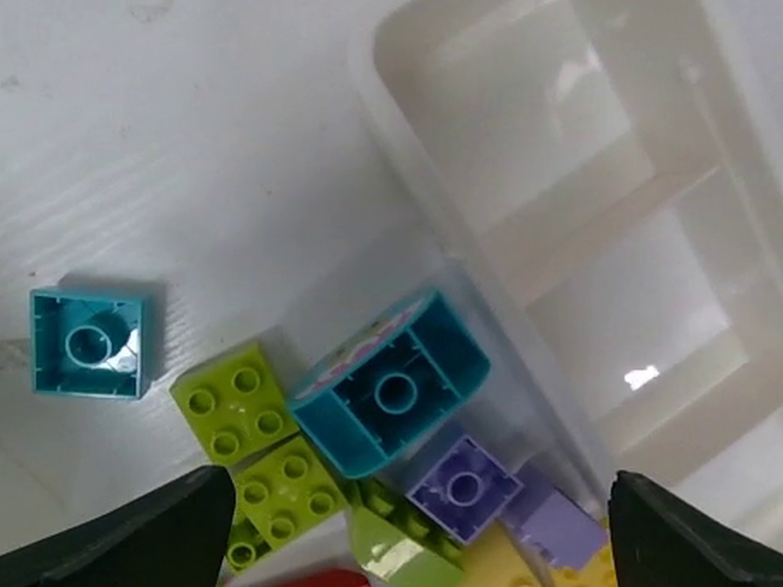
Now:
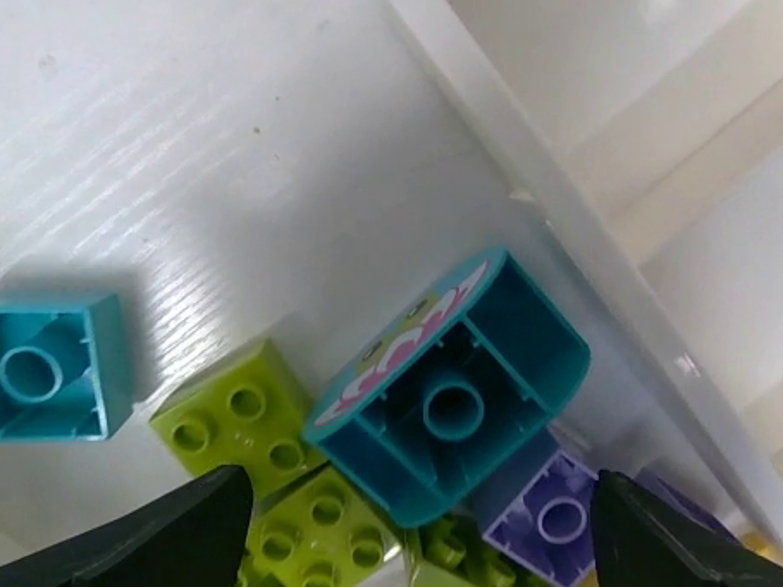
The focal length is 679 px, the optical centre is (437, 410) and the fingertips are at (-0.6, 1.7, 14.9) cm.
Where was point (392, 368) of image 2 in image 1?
[356, 360]
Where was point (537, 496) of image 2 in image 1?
[448, 468]
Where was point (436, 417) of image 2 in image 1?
[384, 397]
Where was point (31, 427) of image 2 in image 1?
[82, 386]
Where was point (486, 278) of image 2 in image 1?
[423, 305]
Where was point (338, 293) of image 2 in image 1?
[313, 311]
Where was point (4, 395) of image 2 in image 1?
[63, 360]
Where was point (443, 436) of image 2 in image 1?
[388, 410]
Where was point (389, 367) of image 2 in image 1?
[354, 360]
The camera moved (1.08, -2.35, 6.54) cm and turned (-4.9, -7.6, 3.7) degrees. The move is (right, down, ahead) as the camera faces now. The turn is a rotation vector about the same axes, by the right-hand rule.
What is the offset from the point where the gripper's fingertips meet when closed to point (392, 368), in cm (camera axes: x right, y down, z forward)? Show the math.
In image 1: (356, 360)
Lens distortion: small
With the camera's turn undone = (356, 360) rotated by (4.9, 7.6, -3.7) degrees = (441, 304)
Disparity in y = 304 - 368 = -64 px
Pixels from centre = 304 - 410 = -106 px
Depth = (focal length * move down - pixels from centre * move ahead) / disparity = (679 * (-2.35) - (-106) * 6.54) / (-64) = (-1595.65 - (-693.24)) / (-64) = -902.41 / (-64) = 14.1 cm
Right of the camera = (x - centre x) * depth / focal length = (392 - 437) * 14.1 / 679 = -0.9 cm
Down from the camera = (y - centre y) * depth / focal length = (368 - 410) * 14.1 / 679 = -0.9 cm
From the fingertips = (right, down, depth) - fingertips = (-0.9, -0.9, 14.1) - (-0.6, 1.7, 14.9) = (-0.3, -2.6, -0.8) cm
Is that point where the fingertips would close? no
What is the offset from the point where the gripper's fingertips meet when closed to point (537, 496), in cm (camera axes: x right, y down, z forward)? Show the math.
In image 1: (448, 468)
Lens distortion: small
With the camera's turn undone = (448, 468) rotated by (4.9, 7.6, -3.7) degrees = (540, 406)
Disparity in y = 406 - 496 = -90 px
Pixels from centre = 406 - 410 = -4 px
Depth = (focal length * move down - pixels from centre * move ahead) / disparity = (679 * (-2.35) - (-4) * 6.54) / (-90) = (-1595.65 - (-26.16)) / (-90) = -1569.49 / (-90) = 17.4 cm
Right of the camera = (x - centre x) * depth / focal length = (537 - 437) * 17.4 / 679 = 2.6 cm
Down from the camera = (y - centre y) * depth / focal length = (496 - 410) * 17.4 / 679 = 2.2 cm
From the fingertips = (right, down, depth) - fingertips = (2.6, 2.2, 17.4) - (-0.6, 1.7, 14.9) = (3.2, 0.5, 2.5) cm
Is that point where the fingertips would close? no
